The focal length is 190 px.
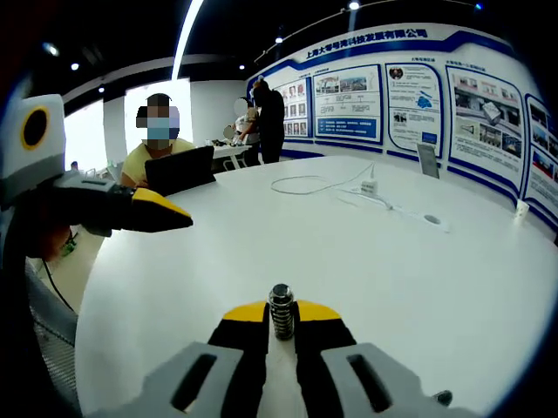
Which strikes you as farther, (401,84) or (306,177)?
(401,84)

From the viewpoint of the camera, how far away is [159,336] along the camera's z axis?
109 millimetres

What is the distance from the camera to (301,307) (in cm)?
8.8

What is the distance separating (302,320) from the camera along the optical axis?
0.077 m

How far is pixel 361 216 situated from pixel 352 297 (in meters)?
0.192

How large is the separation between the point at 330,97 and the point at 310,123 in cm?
59.5

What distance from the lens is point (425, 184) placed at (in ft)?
1.785

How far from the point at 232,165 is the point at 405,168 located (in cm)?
208.7

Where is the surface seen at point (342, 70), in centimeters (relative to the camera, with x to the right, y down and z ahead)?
(81.9, -197.9, 182.9)

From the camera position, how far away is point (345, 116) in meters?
2.125

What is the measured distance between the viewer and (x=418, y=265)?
0.598ft

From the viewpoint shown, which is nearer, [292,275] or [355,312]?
[355,312]

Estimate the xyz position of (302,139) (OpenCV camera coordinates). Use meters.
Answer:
(0.346, -1.325, 3.005)

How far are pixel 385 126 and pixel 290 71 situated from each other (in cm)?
206.8

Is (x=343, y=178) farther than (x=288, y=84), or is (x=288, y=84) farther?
(x=288, y=84)

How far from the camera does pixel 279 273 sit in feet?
0.640

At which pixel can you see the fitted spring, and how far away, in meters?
(279,320), 0.108 meters

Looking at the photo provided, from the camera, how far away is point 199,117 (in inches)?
144.63
